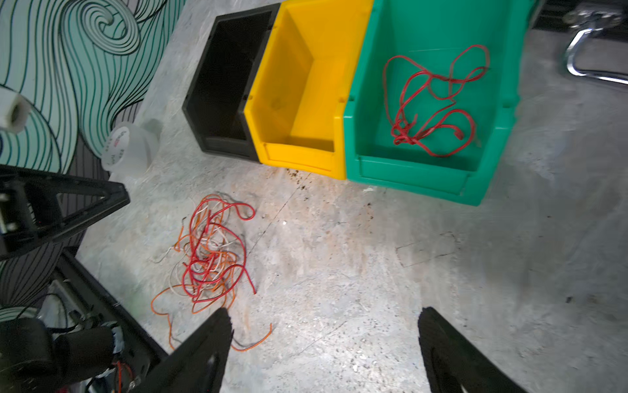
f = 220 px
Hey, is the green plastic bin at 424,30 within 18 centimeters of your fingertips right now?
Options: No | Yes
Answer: No
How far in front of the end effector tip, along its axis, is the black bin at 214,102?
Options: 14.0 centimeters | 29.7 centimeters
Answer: 29.7 centimeters
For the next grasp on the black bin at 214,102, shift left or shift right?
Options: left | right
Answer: left
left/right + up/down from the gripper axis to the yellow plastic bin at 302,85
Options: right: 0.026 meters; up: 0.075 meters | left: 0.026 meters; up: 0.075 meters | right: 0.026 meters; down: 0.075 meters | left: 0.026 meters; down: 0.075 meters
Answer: left: 0.026 meters; up: 0.075 meters
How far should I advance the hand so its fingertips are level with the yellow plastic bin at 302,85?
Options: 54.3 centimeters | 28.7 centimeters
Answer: 28.7 centimeters
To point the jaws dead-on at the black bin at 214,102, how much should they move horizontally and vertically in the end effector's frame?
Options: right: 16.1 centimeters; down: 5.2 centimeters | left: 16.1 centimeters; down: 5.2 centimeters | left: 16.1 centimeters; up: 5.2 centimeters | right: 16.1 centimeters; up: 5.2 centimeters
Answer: left: 16.1 centimeters; up: 5.2 centimeters
